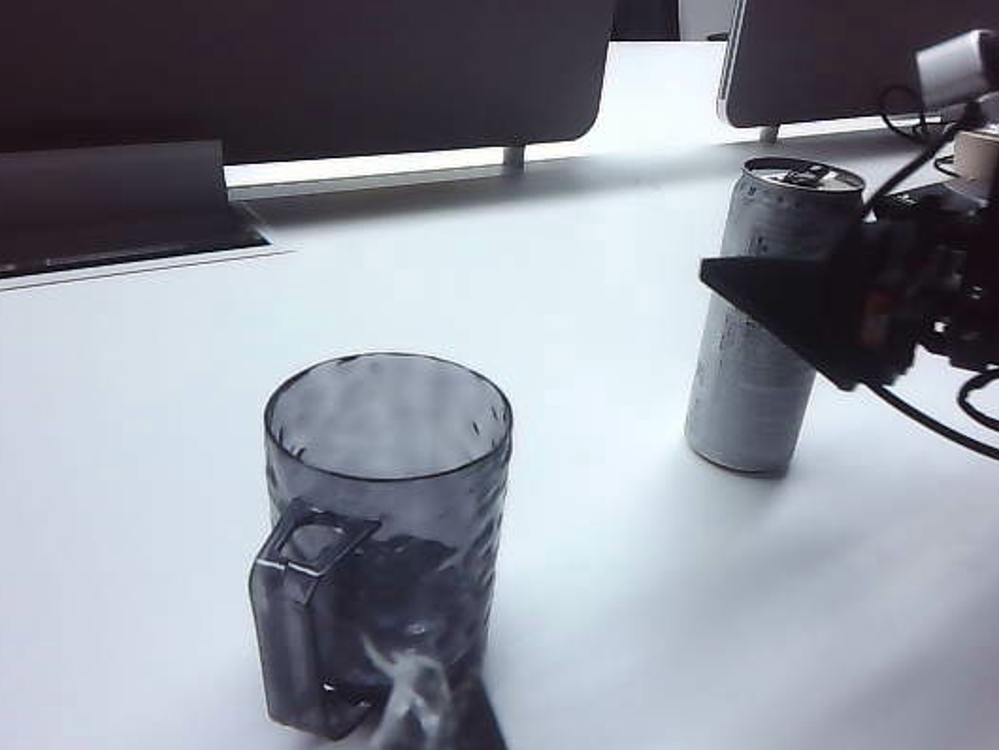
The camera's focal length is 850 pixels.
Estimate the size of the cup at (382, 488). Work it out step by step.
Real size ≈ 11.9 cm
Endpoints: (361, 719), (395, 353)
Size in pixels = √((395 - 361)² + (719 - 353)²) = 368 px
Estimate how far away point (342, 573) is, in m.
0.24
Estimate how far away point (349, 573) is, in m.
0.24
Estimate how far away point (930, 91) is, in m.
0.31
